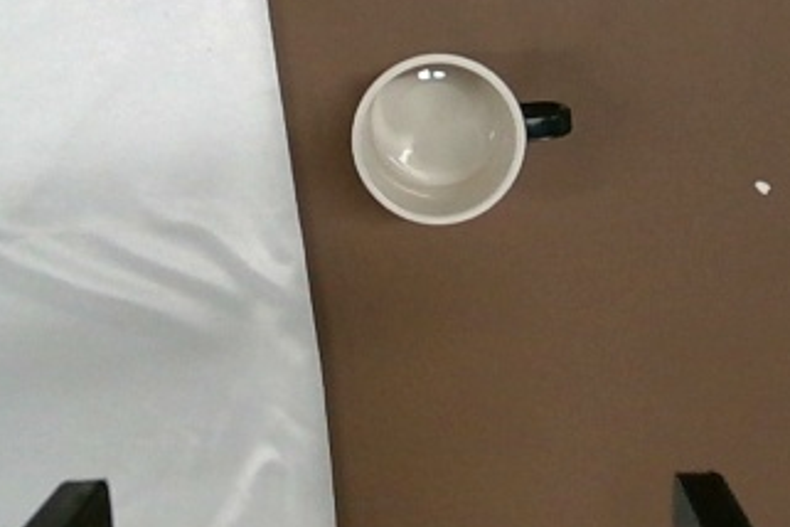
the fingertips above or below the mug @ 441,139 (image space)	Below.
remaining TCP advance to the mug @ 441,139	0.447m.
